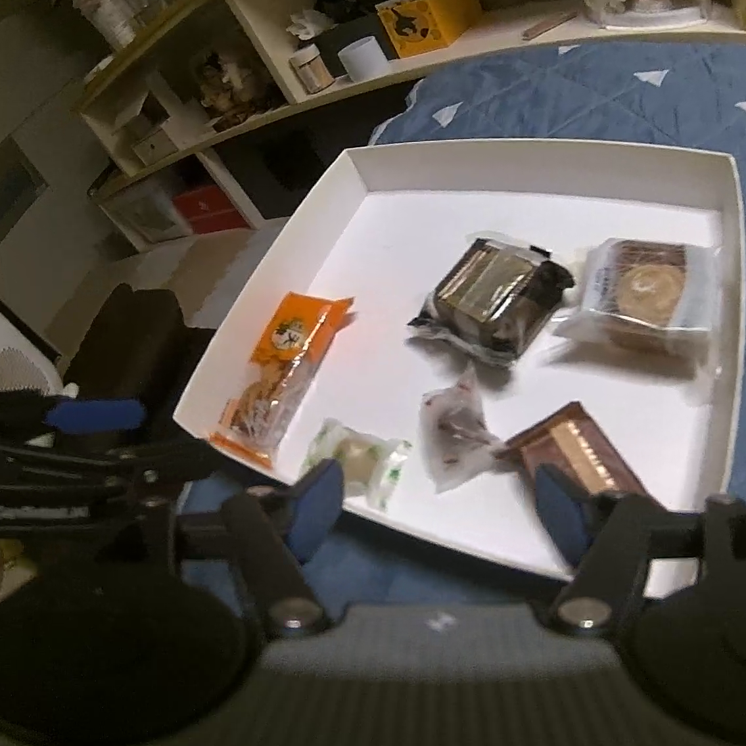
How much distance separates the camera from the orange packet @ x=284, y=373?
12.3 inches

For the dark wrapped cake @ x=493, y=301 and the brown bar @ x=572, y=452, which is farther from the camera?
the dark wrapped cake

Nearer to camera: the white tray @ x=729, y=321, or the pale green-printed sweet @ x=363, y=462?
the white tray

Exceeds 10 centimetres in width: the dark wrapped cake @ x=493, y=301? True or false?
false

